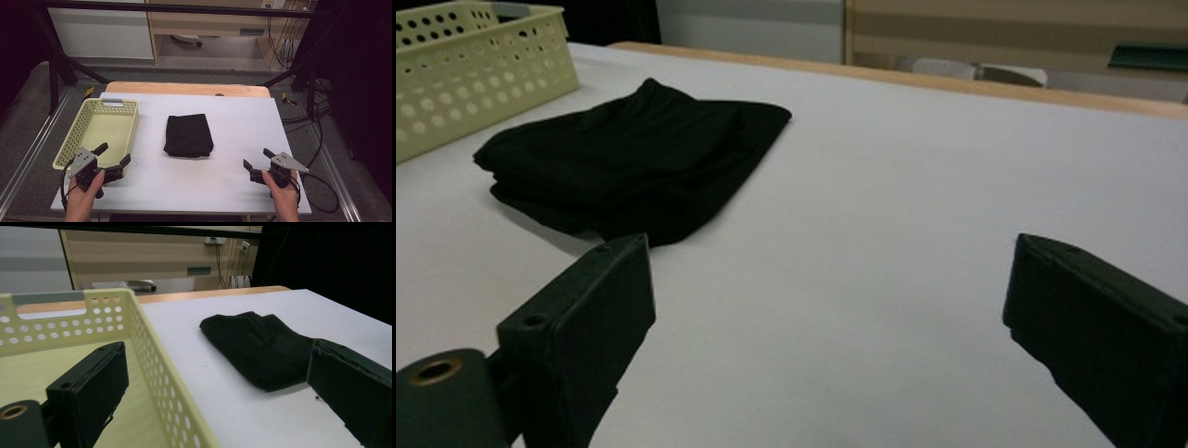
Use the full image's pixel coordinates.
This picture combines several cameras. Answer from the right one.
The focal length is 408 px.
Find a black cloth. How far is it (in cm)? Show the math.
Position in the image: (628, 163)
Edges: (491, 138), (748, 176)
Span in the image = √((748 − 491)² + (176 − 138)²) = 260 px
Real span ≈ 17.2 cm
Distance from the camera = focal length × real span ÷ span in the image = 408 × 17.2 ÷ 260 = 27.0 cm
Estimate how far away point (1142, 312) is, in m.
0.064
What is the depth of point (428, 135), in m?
0.359
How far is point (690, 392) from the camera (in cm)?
16.7
